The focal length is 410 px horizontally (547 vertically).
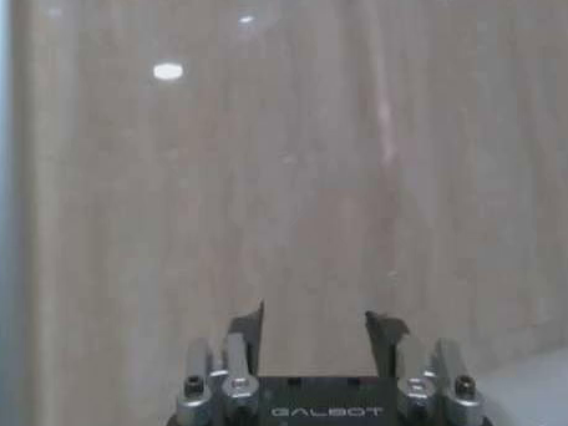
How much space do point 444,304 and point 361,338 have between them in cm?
10.2

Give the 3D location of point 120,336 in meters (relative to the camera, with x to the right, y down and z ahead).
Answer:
(-0.145, 0.082, 0.365)

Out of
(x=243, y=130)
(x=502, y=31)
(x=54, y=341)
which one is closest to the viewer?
(x=54, y=341)

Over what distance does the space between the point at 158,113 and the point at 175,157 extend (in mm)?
38

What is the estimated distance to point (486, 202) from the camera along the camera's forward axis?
1.562 feet

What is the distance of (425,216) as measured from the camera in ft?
1.491

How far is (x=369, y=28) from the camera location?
0.485m

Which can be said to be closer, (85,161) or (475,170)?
(85,161)

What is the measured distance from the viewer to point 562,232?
1.602 ft

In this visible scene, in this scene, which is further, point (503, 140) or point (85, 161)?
point (503, 140)

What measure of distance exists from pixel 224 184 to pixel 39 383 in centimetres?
20.3

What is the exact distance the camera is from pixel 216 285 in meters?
0.390

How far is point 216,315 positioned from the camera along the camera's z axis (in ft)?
1.262

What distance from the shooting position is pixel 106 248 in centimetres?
37.7

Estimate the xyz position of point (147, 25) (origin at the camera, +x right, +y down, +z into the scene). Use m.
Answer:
(-0.141, -0.145, 0.421)

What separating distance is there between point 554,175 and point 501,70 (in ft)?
0.403

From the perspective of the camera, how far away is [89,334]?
0.360 metres

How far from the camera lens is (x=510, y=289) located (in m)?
0.456

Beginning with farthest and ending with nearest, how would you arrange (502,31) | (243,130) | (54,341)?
(502,31) → (243,130) → (54,341)

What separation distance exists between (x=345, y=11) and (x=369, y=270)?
0.768 feet

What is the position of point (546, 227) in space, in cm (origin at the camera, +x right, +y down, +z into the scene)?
(32.3, 1.3, 48.5)

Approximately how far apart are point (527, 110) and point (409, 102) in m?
0.175

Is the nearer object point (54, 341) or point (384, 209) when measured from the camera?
point (54, 341)
